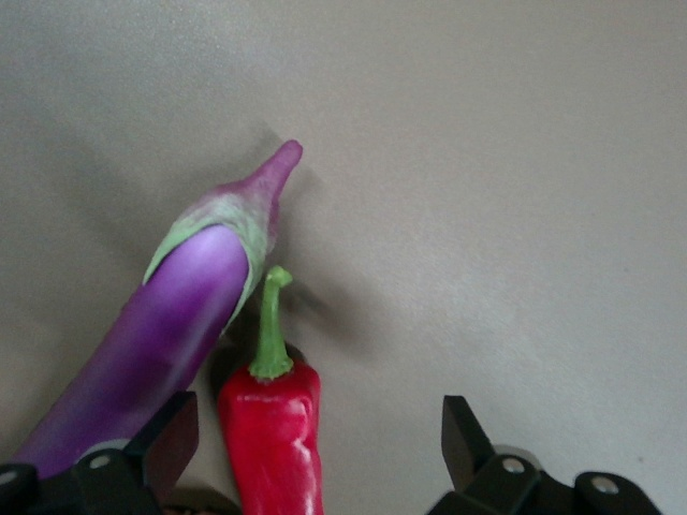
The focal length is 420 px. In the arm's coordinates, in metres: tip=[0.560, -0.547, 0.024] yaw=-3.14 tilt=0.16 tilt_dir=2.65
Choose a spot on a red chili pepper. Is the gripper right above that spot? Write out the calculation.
Red chili pepper: at (274, 440)
Spot straight below the gripper: (320, 415)
Error right in the picture ≈ -0.018 m
Error up in the picture ≈ -0.007 m
Picture right, in the arm's axes = (cos(yaw), sin(yaw)) = (cos(-3.14), sin(-3.14)) = (-1.000, -0.002)
Picture up, in the arm's axes = (-sin(yaw), cos(yaw)) = (0.002, -1.000)
Move = error right × picture right + error up × picture up = -0.018 × (-1.000, -0.002) + (-0.007) × (0.002, -1.000) = (0.018, 0.007) m
New position = tip + move = (0.560, -0.547) + (0.018, 0.007) = (0.578, -0.540) m
Length of the move = √(0.018² + 0.007²) = 0.019 m
Lined up (within 0.02 m)? 0.019 < 0.02, so yes
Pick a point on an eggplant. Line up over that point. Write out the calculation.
Eggplant: at (162, 343)
Spot straight below the gripper: (320, 415)
Error right in the picture ≈ -0.052 m
Error up in the picture ≈ 0.040 m
Picture right, in the arm's axes = (cos(yaw), sin(yaw)) = (cos(-3.14), sin(-3.14)) = (-1.000, -0.002)
Picture up, in the arm's axes = (-sin(yaw), cos(yaw)) = (0.002, -1.000)
Move = error right × picture right + error up × picture up = -0.052 × (-1.000, -0.002) + 0.040 × (0.002, -1.000) = (0.052, -0.040) m
New position = tip + move = (0.560, -0.547) + (0.052, -0.040) = (0.612, -0.587) m
Length of the move = √(0.052² + (-0.040)²) = 0.066 m
Already lined up (within 0.02 m)? 0.066 ≥ 0.02, so no
